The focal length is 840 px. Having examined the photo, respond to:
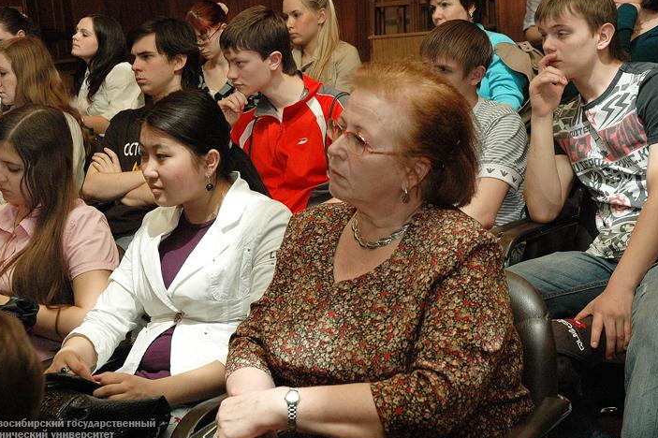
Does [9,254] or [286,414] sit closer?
[286,414]

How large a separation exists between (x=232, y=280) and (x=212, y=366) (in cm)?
23

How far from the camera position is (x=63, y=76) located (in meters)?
6.55

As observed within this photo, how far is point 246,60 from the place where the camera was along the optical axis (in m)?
3.11

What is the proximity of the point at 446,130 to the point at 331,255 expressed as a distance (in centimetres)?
33

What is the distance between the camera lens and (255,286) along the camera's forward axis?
80.5 inches

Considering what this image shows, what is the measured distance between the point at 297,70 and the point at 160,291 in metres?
1.40

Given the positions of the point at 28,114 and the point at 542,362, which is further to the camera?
the point at 28,114

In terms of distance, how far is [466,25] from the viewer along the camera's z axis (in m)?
2.92

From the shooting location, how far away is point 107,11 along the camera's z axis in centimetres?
645

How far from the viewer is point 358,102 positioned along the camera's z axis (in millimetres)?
1585

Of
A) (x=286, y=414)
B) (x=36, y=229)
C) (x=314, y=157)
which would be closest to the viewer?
(x=286, y=414)

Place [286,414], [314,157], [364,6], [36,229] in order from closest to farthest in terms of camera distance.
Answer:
1. [286,414]
2. [36,229]
3. [314,157]
4. [364,6]

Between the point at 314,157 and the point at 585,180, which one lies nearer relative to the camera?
the point at 585,180

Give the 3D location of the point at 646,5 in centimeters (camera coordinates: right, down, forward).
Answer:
(122, -82, 322)

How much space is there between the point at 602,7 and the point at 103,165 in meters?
1.89

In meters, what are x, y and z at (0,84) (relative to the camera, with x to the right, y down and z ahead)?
(-1.44, -0.59, 3.69)

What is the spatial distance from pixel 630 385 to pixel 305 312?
0.83 metres

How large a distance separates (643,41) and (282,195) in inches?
59.0

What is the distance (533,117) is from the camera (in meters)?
2.47

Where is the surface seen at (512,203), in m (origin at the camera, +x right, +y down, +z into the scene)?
(0.63, -0.05, 2.88)

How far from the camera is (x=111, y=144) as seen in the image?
336 cm

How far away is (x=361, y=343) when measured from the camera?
148 cm
